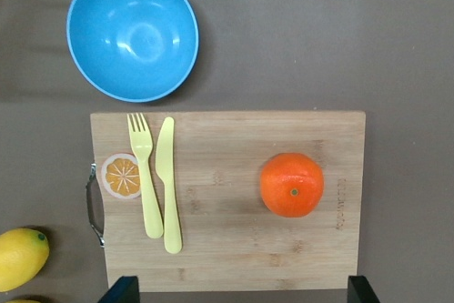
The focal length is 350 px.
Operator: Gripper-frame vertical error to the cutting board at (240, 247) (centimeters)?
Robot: 9 cm down.
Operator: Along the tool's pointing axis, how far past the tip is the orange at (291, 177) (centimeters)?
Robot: 22 cm.
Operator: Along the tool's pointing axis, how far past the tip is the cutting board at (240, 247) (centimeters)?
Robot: 29 cm.
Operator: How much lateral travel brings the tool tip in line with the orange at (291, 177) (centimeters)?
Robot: 4 cm right.
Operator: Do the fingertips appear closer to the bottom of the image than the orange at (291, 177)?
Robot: Yes.
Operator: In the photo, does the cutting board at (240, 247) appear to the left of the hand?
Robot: Yes.
